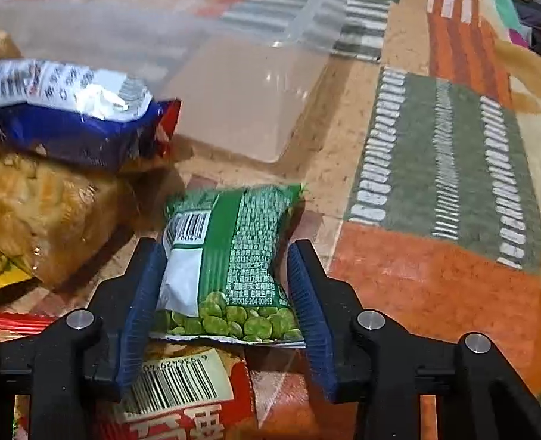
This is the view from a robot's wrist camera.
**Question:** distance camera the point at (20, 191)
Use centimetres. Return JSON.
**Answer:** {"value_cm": 11.1}

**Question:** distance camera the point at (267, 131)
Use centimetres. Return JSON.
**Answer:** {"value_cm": 16.1}

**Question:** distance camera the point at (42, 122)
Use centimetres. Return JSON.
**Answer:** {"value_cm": 11.2}

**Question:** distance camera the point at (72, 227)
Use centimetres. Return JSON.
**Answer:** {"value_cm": 11.4}

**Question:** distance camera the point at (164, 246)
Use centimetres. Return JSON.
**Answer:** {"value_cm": 11.5}

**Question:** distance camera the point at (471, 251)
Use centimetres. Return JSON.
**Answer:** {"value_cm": 14.1}

